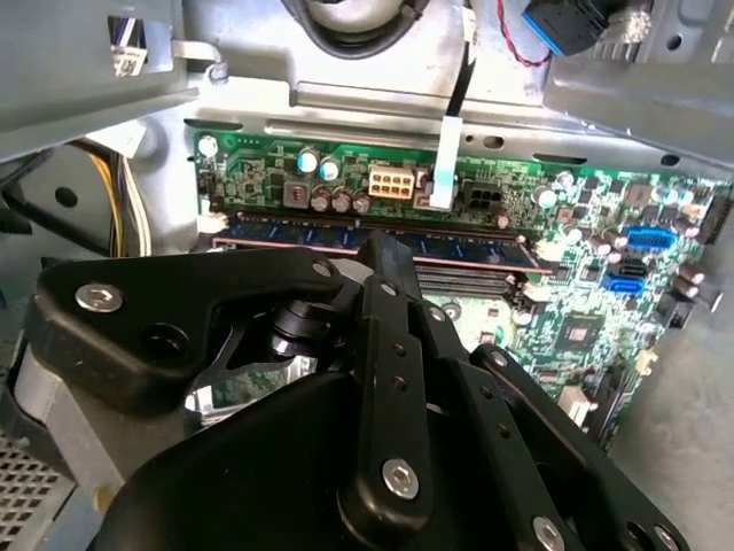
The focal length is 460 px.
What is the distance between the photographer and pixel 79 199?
21.3 cm

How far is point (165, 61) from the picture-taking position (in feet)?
0.597

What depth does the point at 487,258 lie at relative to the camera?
0.611 feet

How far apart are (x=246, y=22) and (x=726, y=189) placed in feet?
0.749

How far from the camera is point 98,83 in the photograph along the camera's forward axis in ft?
0.394

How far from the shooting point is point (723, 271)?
0.214 m

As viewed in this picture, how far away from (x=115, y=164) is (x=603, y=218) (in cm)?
22.3

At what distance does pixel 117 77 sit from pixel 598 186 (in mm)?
196

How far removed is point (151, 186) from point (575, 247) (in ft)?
0.672

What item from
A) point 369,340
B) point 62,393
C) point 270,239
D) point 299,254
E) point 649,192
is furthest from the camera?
point 649,192

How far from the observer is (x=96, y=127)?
11.0 cm

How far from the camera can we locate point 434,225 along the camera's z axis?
207mm

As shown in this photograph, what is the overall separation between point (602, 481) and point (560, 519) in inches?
0.94

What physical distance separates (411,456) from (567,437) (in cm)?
4.8

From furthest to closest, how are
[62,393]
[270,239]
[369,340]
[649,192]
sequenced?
[649,192]
[270,239]
[369,340]
[62,393]

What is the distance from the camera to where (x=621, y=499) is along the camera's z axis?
8.3cm

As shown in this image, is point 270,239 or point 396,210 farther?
point 396,210

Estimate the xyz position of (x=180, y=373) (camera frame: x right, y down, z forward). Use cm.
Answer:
(-2.7, 1.4, 6.6)

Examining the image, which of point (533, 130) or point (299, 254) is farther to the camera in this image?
point (533, 130)

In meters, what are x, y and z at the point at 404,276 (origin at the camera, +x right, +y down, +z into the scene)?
(0.012, 0.000, 0.139)

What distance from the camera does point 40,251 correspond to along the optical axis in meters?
0.225

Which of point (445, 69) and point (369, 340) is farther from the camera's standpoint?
point (445, 69)

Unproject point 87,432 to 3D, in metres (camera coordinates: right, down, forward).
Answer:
(-0.038, 0.022, 0.062)
